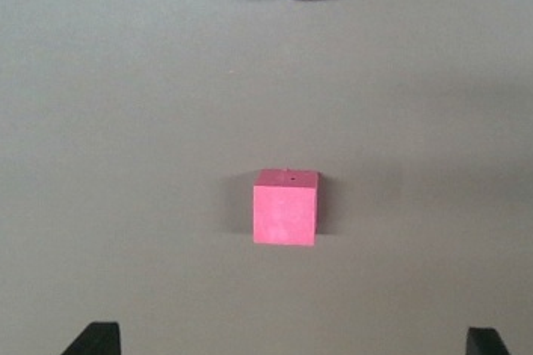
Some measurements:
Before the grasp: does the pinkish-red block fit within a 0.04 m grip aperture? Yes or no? No.
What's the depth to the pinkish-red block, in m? 0.564
